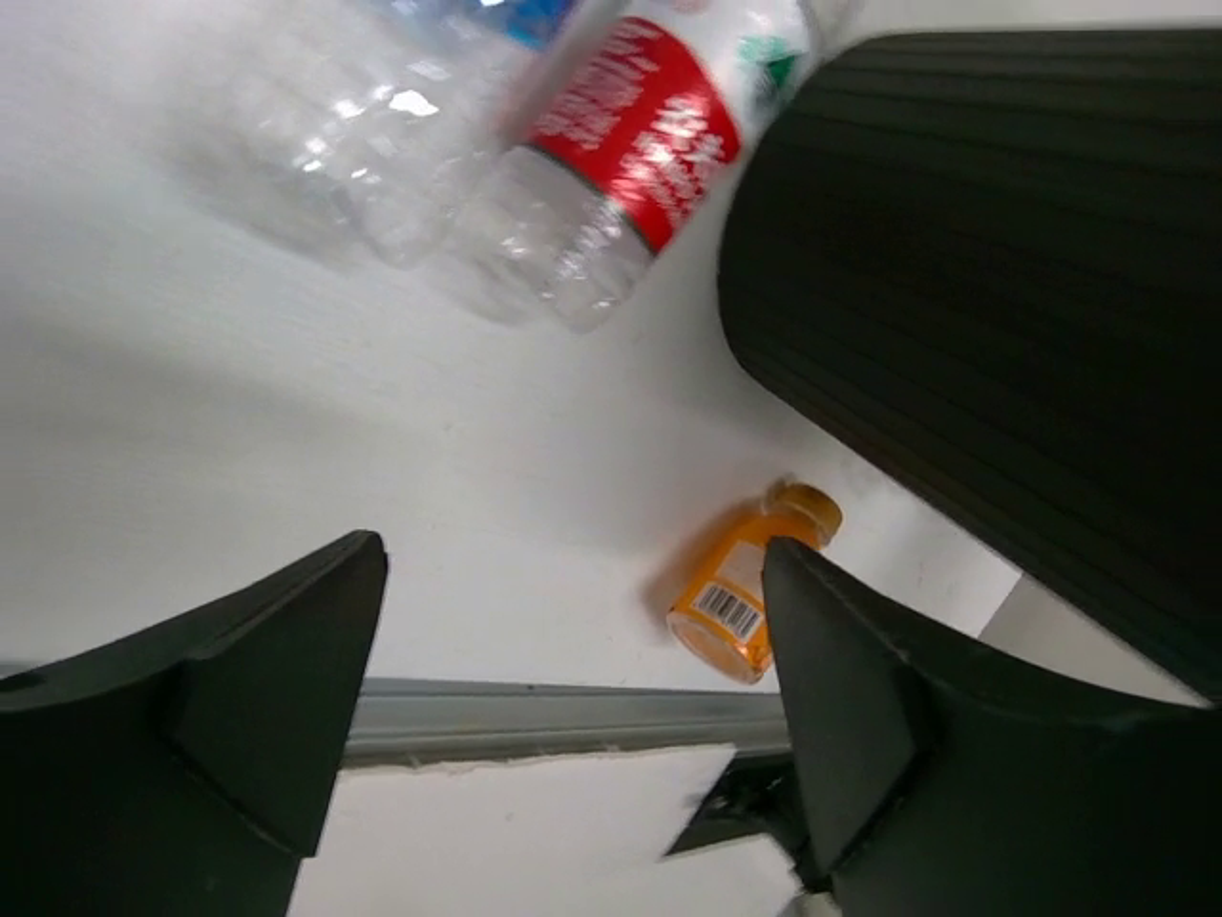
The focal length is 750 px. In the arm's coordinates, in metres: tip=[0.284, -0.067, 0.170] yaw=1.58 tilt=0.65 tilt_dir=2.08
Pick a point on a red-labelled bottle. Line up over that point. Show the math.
Red-labelled bottle: at (611, 163)
Where the gripper would land: (331, 301)
Gap right in the image ≈ 0.079 m
Gap up in the image ≈ 0.045 m
Image right, in the arm's axes = (cos(yaw), sin(yaw)) = (cos(1.58), sin(1.58)) = (-0.009, 1.000)
Image up, in the arm's axes = (-sin(yaw), cos(yaw)) = (-1.000, -0.009)
Move = gap right × image right + gap up × image up = 0.079 × (-0.009, 1.000) + 0.045 × (-1.000, -0.009) = (-0.046, 0.079) m
New position = tip + move = (0.284, -0.067) + (-0.046, 0.079) = (0.238, 0.012) m
Length of the move = √((-0.046)² + 0.079²) = 0.091 m
Lined up to begin with (within 0.02 m)? 0.091 ≥ 0.02, so no
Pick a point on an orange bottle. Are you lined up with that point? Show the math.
Orange bottle: at (745, 583)
Where the gripper would land: (331, 301)
Gap right in the image ≈ 0.176 m
Gap up in the image ≈ -0.187 m
Image right, in the arm's axes = (cos(yaw), sin(yaw)) = (cos(1.58), sin(1.58)) = (-0.009, 1.000)
Image up, in the arm's axes = (-sin(yaw), cos(yaw)) = (-1.000, -0.009)
Move = gap right × image right + gap up × image up = 0.176 × (-0.009, 1.000) + (-0.187) × (-1.000, -0.009) = (0.185, 0.178) m
New position = tip + move = (0.284, -0.067) + (0.185, 0.178) = (0.469, 0.111) m
Length of the move = √(0.185² + 0.178²) = 0.257 m
Lined up (within 0.02 m)? 0.257 ≥ 0.02, so no
